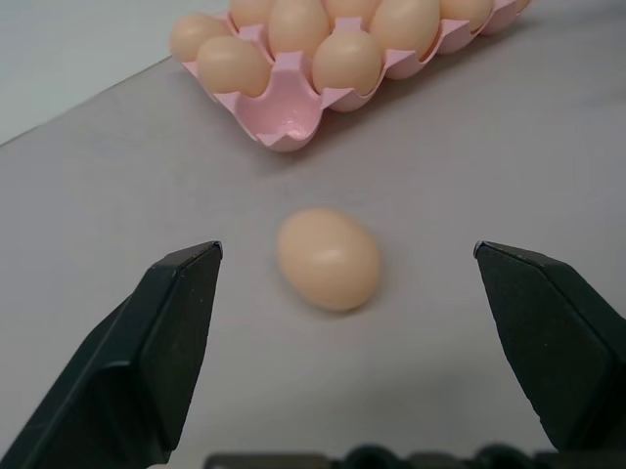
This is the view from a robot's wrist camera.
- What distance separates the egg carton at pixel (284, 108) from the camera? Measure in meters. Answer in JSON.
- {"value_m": 0.23}
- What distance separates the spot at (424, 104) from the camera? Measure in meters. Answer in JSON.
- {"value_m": 0.24}
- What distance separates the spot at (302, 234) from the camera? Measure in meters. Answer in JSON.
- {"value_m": 0.15}
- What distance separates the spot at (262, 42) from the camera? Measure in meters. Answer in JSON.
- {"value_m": 0.24}
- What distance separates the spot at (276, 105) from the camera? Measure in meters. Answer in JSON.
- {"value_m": 0.23}
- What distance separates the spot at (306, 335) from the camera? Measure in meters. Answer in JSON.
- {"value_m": 0.16}
